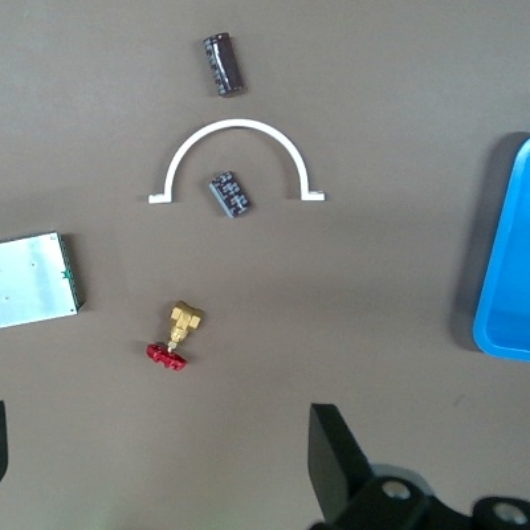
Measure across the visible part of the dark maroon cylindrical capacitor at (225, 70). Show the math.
Actual span ≈ 6.4 cm
Opposite edges: (215, 34), (232, 93)
Span in the image = √((232 − 215)² + (93 − 34)²) = 61 px
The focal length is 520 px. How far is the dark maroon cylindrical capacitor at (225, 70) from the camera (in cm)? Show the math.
Distance = focal length × actual span ÷ span in the image = 520 × 6.4 ÷ 61 = 54.6 cm
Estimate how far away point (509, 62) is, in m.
0.565
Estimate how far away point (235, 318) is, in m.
0.632
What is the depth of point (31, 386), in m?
0.659
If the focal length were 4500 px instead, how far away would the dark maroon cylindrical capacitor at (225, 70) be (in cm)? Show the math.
Distance = focal length × actual span ÷ span in the image = 4500 × 6.4 ÷ 61 = 472.1 cm
